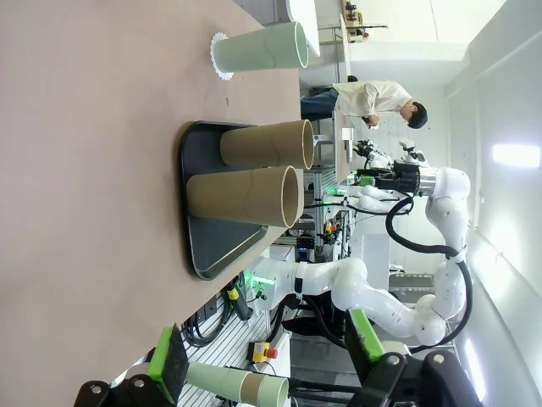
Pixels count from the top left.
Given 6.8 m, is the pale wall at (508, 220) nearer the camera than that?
yes
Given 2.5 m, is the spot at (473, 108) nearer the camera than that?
no
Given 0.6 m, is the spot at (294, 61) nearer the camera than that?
yes
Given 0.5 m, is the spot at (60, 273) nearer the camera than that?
yes
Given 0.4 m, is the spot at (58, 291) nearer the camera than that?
yes
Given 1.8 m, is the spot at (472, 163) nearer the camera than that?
no
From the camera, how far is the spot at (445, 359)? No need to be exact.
Somewhere near 0.1 m.
